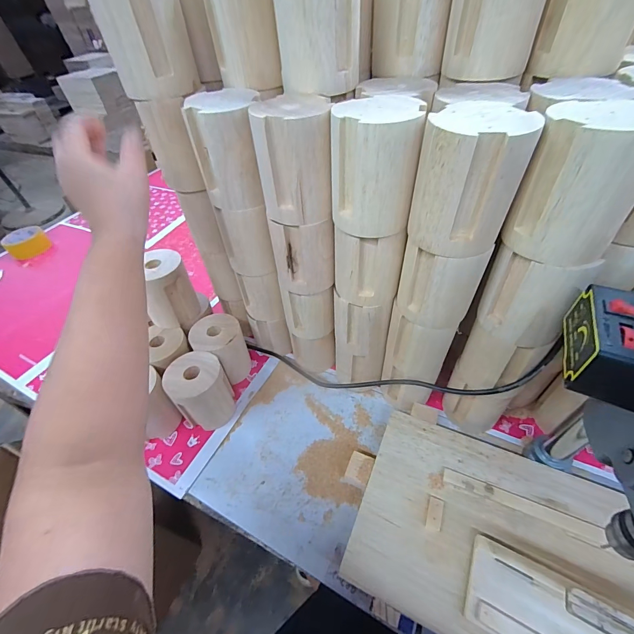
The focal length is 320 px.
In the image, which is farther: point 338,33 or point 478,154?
point 338,33

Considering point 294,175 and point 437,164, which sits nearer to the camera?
point 437,164

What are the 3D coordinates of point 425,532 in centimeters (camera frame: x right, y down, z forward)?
(12.4, 24.5, 35.9)

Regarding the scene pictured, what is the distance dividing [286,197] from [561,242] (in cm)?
24.1

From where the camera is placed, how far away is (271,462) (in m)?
0.455

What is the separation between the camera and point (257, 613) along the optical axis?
2.851 feet

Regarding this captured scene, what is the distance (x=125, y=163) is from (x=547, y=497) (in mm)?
571

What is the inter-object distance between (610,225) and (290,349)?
17.36 inches

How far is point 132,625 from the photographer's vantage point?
6.47 inches

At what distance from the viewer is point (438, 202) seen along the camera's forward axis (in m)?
0.253

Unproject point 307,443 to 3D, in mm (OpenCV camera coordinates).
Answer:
(-14, 189, 472)

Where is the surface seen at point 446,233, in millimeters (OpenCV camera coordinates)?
(110, -71, 266)

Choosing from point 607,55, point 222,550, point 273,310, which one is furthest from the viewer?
point 222,550

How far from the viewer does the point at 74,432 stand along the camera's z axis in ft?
0.709

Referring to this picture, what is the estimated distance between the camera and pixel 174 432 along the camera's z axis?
489 millimetres

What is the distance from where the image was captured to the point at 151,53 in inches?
12.17

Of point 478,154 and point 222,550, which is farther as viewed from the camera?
point 222,550

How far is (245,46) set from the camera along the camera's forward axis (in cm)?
31.4

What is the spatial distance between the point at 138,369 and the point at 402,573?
34.3 centimetres

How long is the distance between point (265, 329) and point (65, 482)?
34.4 cm

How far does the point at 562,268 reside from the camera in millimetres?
259

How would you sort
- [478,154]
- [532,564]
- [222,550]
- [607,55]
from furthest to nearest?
[222,550]
[532,564]
[607,55]
[478,154]

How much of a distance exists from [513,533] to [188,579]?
989 mm
